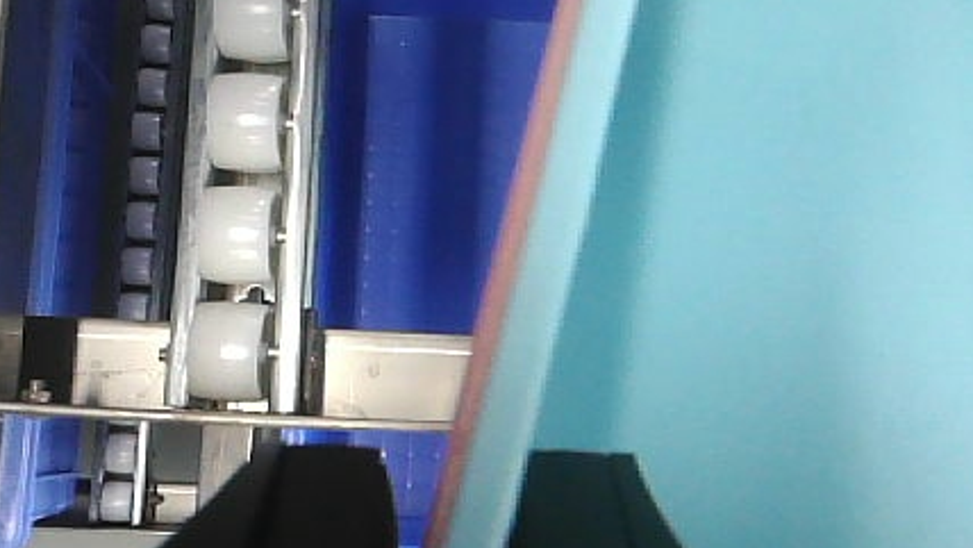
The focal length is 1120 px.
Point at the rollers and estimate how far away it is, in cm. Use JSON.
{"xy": [246, 135], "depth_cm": 32.7}
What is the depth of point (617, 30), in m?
0.116
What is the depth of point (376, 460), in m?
0.117
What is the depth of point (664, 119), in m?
0.191
